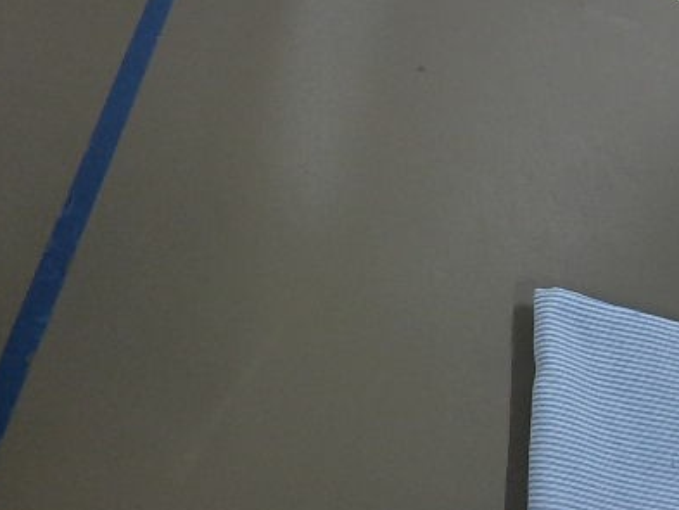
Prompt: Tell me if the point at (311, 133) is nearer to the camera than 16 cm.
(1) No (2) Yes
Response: 1

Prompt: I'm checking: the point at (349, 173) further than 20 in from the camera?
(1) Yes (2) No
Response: 2

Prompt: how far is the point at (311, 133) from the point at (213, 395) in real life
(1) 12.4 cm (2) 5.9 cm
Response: 1

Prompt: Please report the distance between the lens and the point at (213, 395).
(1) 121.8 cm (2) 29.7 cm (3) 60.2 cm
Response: 2

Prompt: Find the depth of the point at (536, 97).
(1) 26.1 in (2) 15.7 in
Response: 2

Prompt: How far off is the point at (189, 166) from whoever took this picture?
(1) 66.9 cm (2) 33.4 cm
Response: 2

